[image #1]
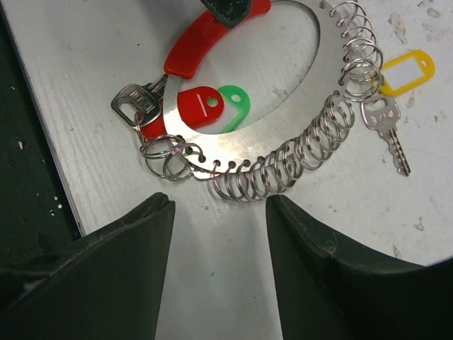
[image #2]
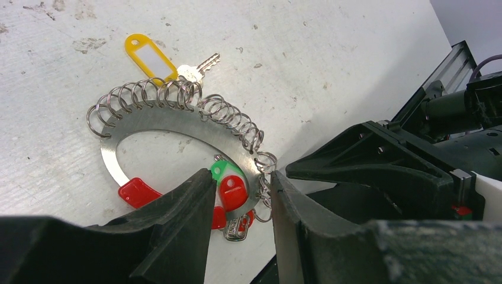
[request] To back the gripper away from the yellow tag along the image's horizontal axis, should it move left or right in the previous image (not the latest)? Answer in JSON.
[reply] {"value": "left"}
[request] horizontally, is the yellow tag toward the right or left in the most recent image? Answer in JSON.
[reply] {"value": "left"}
